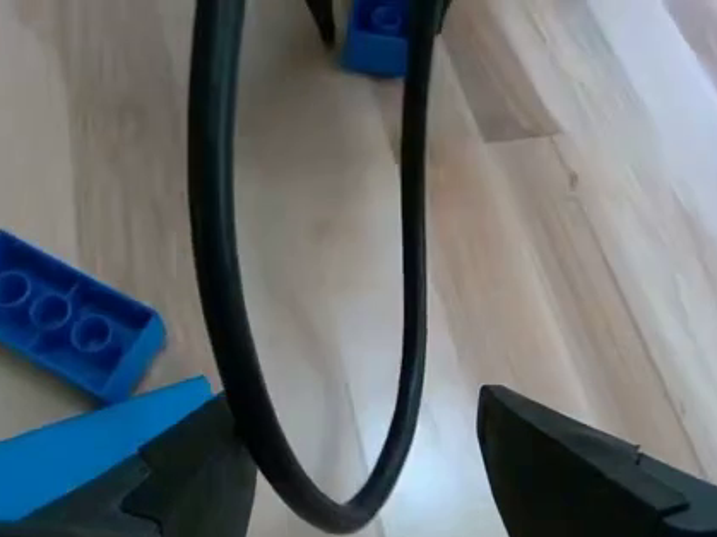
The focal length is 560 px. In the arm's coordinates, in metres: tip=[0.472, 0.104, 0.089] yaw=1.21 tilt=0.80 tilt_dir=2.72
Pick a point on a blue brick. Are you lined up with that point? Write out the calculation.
Blue brick: at (52, 313)
Going straight down, the gripper lands at: (338, 476)
Gap right in the image ≈ -0.096 m
Gap up in the image ≈ 0.047 m
Image right, in the arm's axes = (cos(yaw), sin(yaw)) = (cos(1.21), sin(1.21)) = (0.353, 0.936)
Image up, in the arm's axes = (-sin(yaw), cos(yaw)) = (-0.936, 0.353)
Move = gap right · image right + gap up · image up = -0.096 · (0.353, 0.936) + 0.047 · (-0.936, 0.353) = (-0.078, -0.073) m
Goal = tip + move = (0.472, 0.104) + (-0.078, -0.073) = (0.394, 0.031) m
Distance to move = √((-0.078)² + (-0.073)²) = 0.107 m
Lined up (within 0.02 m)? 0.107 ≥ 0.02, so no
